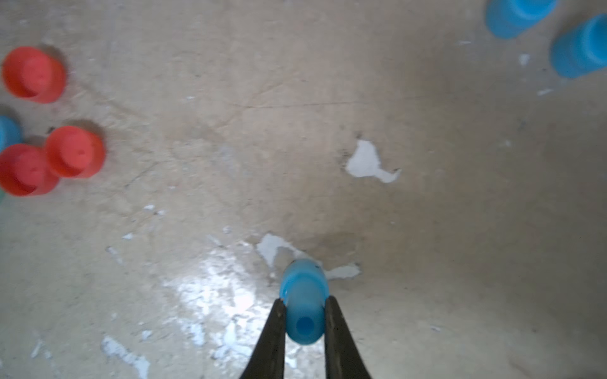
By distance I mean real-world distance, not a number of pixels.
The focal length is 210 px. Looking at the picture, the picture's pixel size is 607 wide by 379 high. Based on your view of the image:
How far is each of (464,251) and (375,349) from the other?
3.00 inches

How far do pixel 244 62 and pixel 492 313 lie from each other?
0.203 meters

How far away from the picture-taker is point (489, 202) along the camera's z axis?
12.8 cm

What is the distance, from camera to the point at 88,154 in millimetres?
117

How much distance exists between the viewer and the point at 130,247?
12.3cm

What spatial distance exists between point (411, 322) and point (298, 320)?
8.4 centimetres

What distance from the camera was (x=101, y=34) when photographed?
122 millimetres

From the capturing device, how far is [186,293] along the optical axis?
124mm

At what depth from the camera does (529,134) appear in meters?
0.128

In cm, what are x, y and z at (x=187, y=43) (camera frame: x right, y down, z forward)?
(-6.6, -7.8, 12.3)

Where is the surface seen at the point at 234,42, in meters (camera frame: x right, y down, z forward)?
(-0.039, -0.079, 0.123)

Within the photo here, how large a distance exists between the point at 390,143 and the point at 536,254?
0.359 ft

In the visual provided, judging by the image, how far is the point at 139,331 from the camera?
0.406ft

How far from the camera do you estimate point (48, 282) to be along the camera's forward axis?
122 millimetres

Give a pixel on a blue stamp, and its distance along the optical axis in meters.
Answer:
[303,282], 0.102 meters
